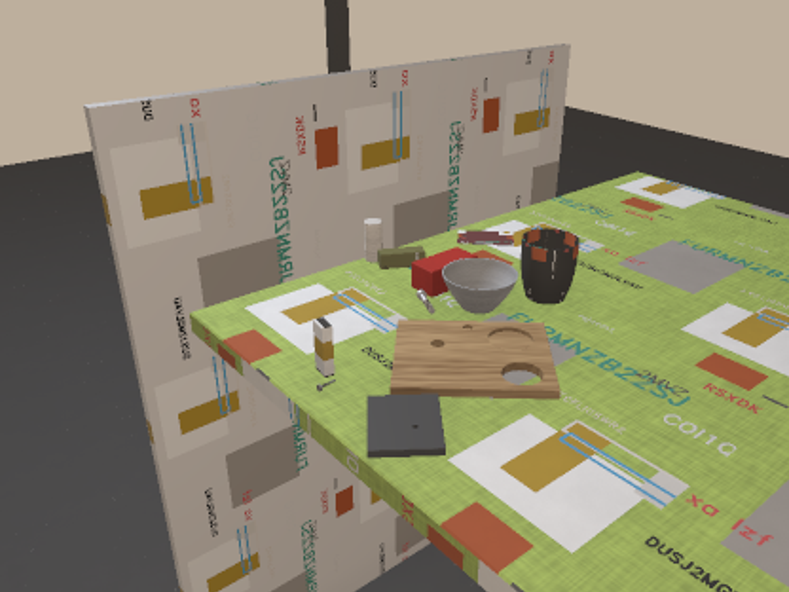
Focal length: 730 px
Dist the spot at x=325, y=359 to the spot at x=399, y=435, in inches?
5 inches.
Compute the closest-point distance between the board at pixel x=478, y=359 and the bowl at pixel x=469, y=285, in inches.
1 inch.
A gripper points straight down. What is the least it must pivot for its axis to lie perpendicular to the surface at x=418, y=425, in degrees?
0 deg.
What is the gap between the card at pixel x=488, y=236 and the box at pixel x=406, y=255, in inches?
3 inches.
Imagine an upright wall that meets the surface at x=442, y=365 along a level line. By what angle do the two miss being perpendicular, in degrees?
0 deg.
